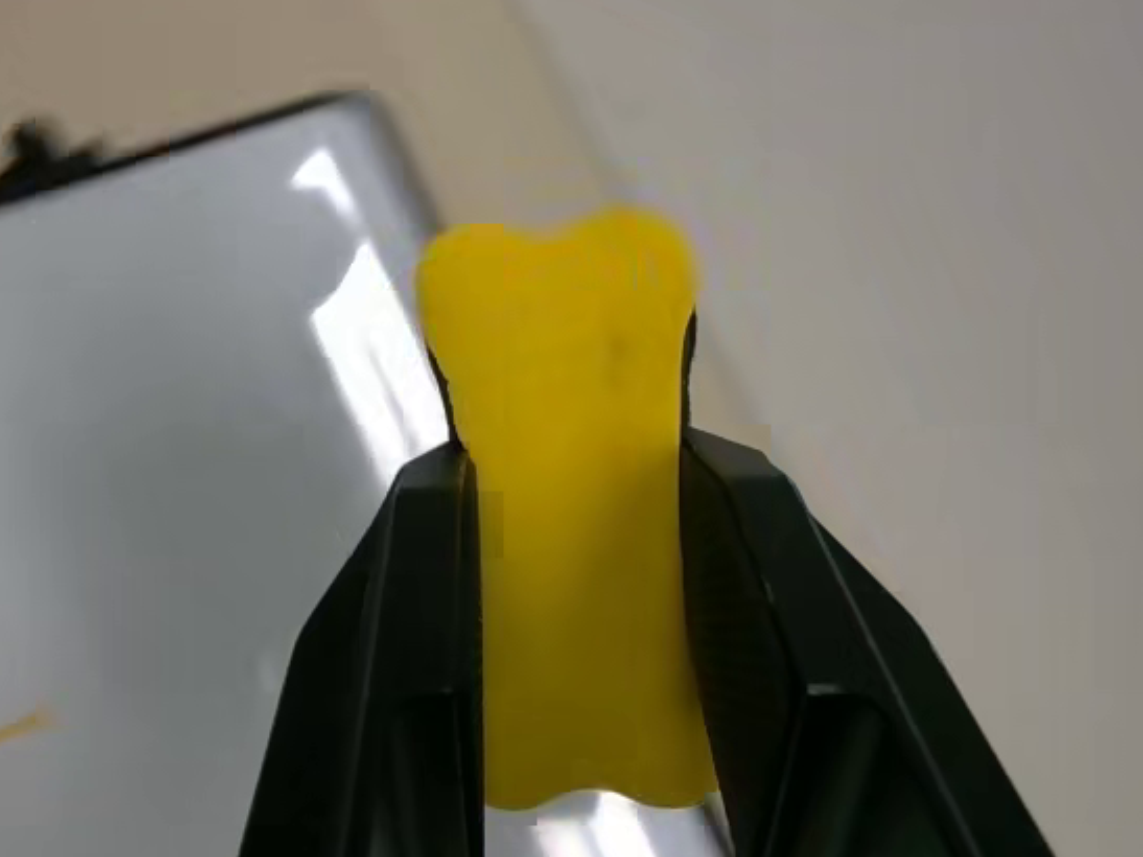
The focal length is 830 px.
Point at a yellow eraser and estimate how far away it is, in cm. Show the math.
Pixel: (577, 496)
Opposite edges: (555, 231), (576, 791)
Span in the image = √((576 − 555)² + (791 − 231)²) = 560 px
True span ≈ 6.2 cm
Depth = focal length × true span / span in the image = 830 × 6.2 / 560 = 9.2 cm
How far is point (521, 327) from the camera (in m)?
0.09
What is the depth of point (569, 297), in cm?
9.4
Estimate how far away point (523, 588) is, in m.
0.09
